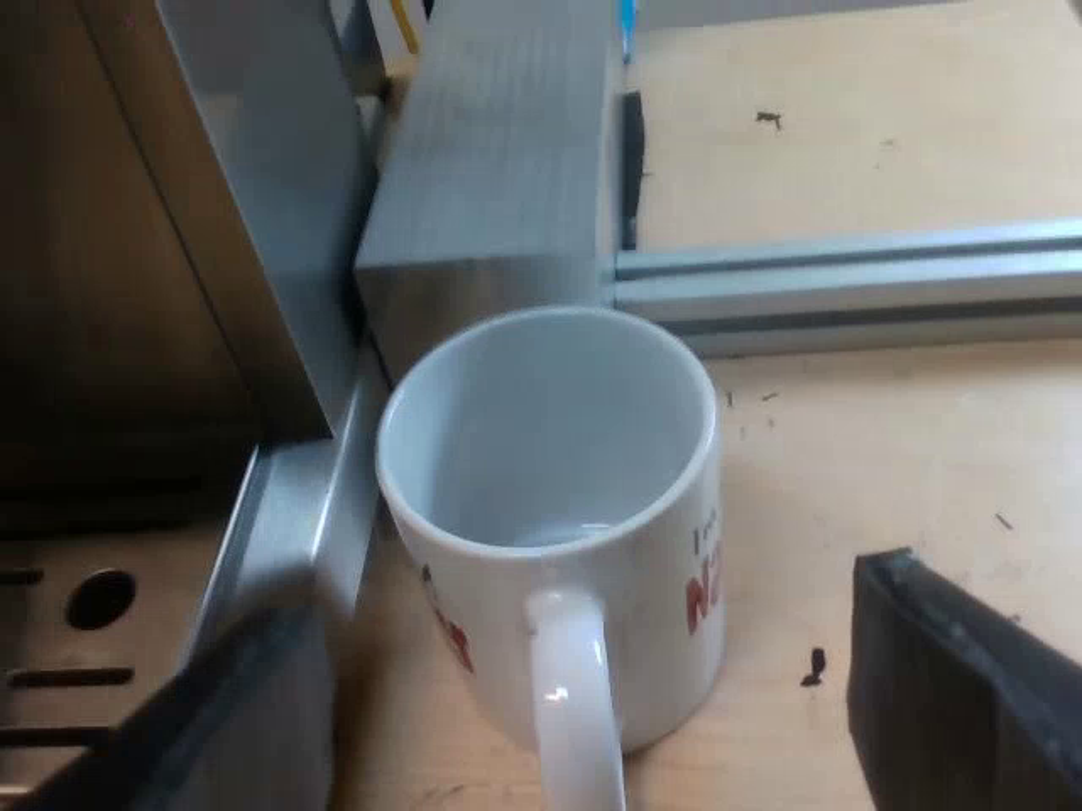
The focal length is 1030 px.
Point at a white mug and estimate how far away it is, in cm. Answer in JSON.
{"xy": [550, 443], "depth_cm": 29.7}
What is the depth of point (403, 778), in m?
0.291
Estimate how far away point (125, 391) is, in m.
0.299
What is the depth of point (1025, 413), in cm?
34.9
